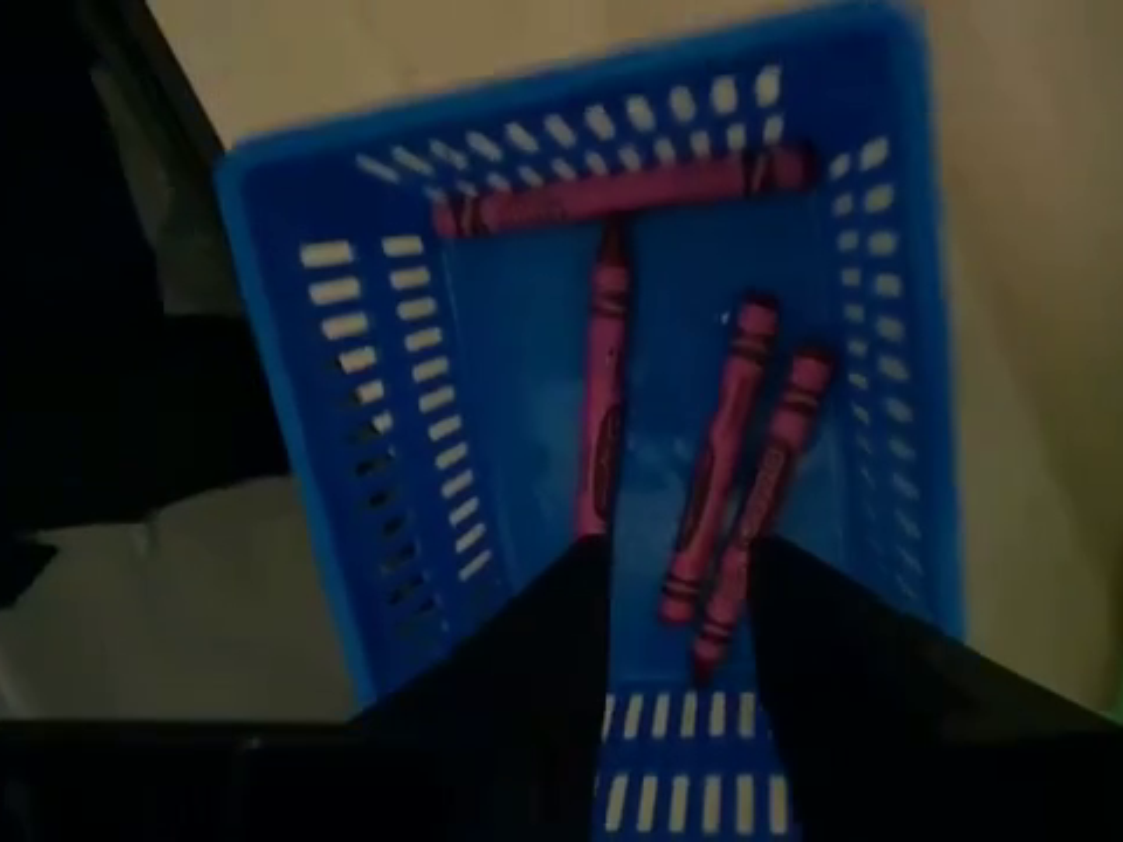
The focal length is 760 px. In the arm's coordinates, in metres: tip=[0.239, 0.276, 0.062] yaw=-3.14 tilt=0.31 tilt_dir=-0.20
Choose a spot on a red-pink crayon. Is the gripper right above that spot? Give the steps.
Red-pink crayon: pixel (754, 335)
Going straight down, the gripper lands at: (750, 425)
Error right in the picture ≈ 0.000 m
Error up in the picture ≈ 0.020 m
Picture right, in the arm's axes = (cos(yaw), sin(yaw)) = (cos(-3.14), sin(-3.14)) = (-1.000, -0.002)
Picture up, in the arm's axes = (-sin(yaw), cos(yaw)) = (0.002, -1.000)
Move = error right × picture right + error up × picture up = 0.000 × (-1.000, -0.002) + 0.020 × (0.002, -1.000) = (0.000, -0.020) m
New position = tip + move = (0.239, 0.276) + (0.000, -0.020) = (0.239, 0.256) m
Distance to move = √(0.000² + (-0.020)²) = 0.02000 m
Lined up (within 0.02 m)? 0.02000 ≥ 0.02, so no
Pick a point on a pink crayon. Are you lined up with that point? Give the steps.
Pink crayon: pixel (810, 370)
Going straight down, the gripper lands at: (750, 425)
Error right in the picture ≈ 0.012 m
Error up in the picture ≈ 0.013 m
Picture right, in the arm's axes = (cos(yaw), sin(yaw)) = (cos(-3.14), sin(-3.14)) = (-1.000, -0.002)
Picture up, in the arm's axes = (-sin(yaw), cos(yaw)) = (0.002, -1.000)
Move = error right × picture right + error up × picture up = 0.012 × (-1.000, -0.002) + 0.013 × (0.002, -1.000) = (-0.012, -0.013) m
New position = tip + move = (0.239, 0.276) + (-0.012, -0.013) = (0.227, 0.263) m
Distance to move = √((-0.012)² + (-0.013)²) = 0.018 m
Lined up (within 0.02 m)? 0.018 < 0.02, so yes
